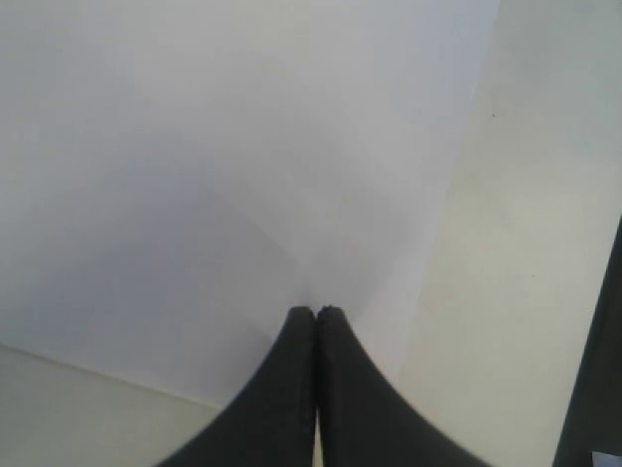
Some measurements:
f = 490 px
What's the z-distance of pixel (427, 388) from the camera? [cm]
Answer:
15.7 cm
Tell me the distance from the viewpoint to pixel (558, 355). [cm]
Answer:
19.7 cm
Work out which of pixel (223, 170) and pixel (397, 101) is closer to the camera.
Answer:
Pixel (223, 170)
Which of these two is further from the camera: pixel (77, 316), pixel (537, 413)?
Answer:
Pixel (537, 413)
